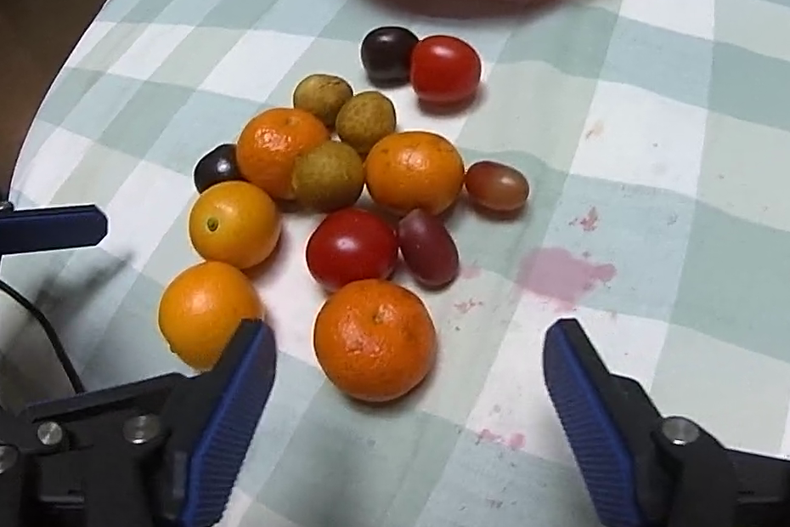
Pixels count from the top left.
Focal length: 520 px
**From the camera's perspective, is 'to the right of the orange at (373,331)' a wrong description of where the faint pink stain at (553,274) is?**
no

**With pixel x growing to the right, is the x of the orange at (373,331) minus the x of the faint pink stain negative or positive?**
negative

